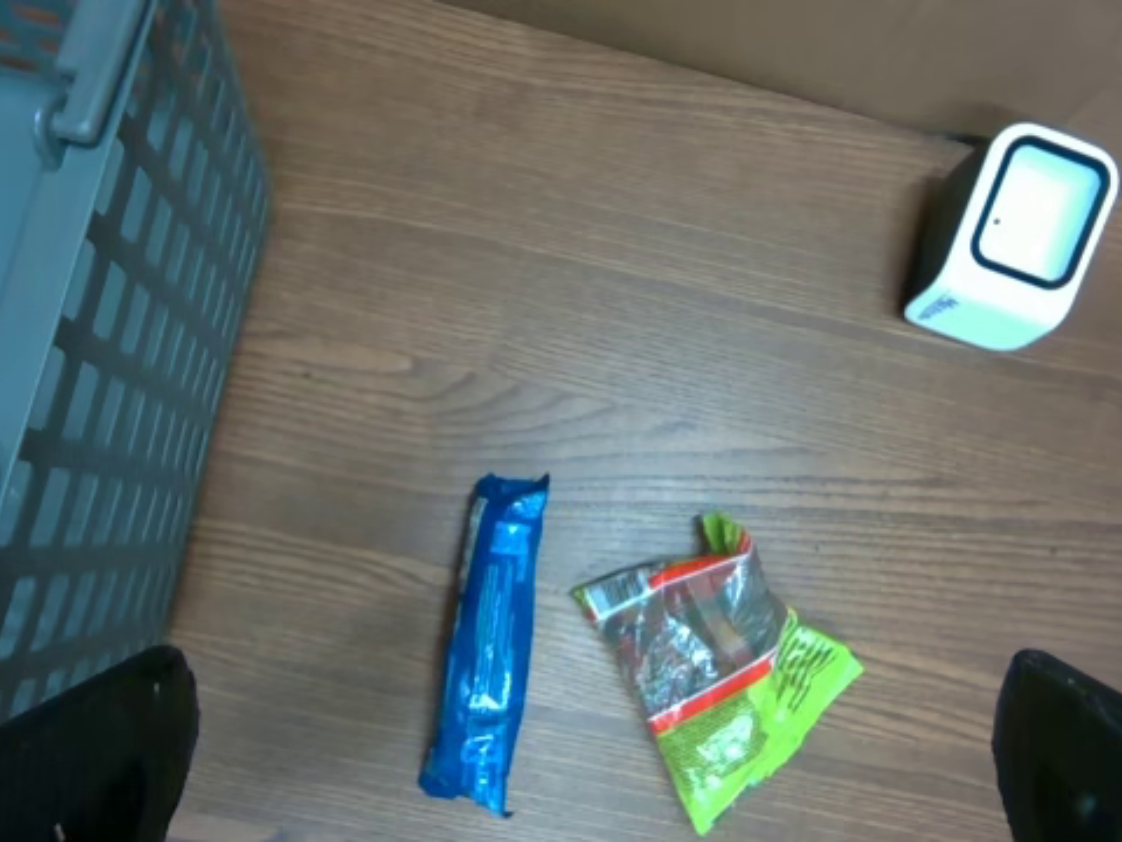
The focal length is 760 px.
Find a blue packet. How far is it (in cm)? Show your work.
Location: (471, 756)
Opposite edges: (463, 794), (513, 480)
Apparent span = √((513 − 463)² + (794 − 480)²) = 318 px
True span ≈ 17.4 cm
Depth = focal length × true span / apparent span = 760 × 17.4 / 318 = 41.6 cm
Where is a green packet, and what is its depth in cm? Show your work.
Location: (735, 674)
Opposite edges: (675, 562), (784, 759)
Apparent span = √((784 − 675)² + (759 − 562)²) = 225 px
True span ≈ 14.1 cm
Depth = focal length × true span / apparent span = 760 × 14.1 / 225 = 47.6 cm
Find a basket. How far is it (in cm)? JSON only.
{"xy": [50, 164], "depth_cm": 20.7}
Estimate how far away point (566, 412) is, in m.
0.494
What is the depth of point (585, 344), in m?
0.503
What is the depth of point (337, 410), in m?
0.474
